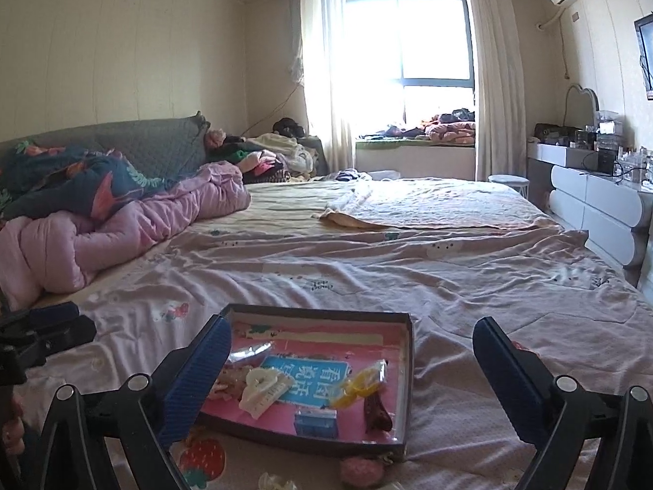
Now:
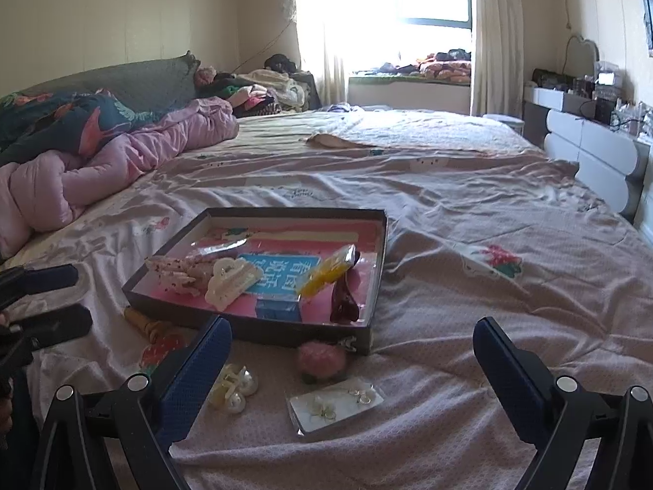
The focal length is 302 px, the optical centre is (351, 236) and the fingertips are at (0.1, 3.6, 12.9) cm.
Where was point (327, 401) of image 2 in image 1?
out of view
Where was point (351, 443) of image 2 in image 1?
out of view
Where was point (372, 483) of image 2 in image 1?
out of view
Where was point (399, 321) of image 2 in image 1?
[428, 428]
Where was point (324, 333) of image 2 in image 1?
[364, 449]
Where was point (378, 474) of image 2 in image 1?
out of view
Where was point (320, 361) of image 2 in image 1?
[362, 475]
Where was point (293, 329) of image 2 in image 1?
[334, 446]
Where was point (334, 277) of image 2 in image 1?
[367, 393]
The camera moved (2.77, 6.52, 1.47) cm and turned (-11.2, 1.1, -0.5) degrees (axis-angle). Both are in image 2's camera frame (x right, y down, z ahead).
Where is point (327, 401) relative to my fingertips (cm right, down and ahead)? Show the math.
In image 1: out of view, so can't triangulate
Depth by eye ≈ 19.9 cm
Right of the camera ≈ -1.8 cm
Down from the camera ≈ 12.2 cm
Offset = (right, down, depth) - fingertips = (-1.8, 12.2, 19.9) - (0.1, 3.6, 12.9) = (-1.9, 8.6, 7.0) cm
Between the fingers? no
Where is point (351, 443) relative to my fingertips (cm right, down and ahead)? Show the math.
In image 1: out of view, so can't triangulate
Depth by eye ≈ 16.5 cm
Right of the camera ≈ 0.0 cm
Down from the camera ≈ 13.7 cm
Offset = (right, down, depth) - fingertips = (0.0, 13.7, 16.5) - (0.1, 3.6, 12.9) = (-0.1, 10.1, 3.6) cm
Between the fingers? no
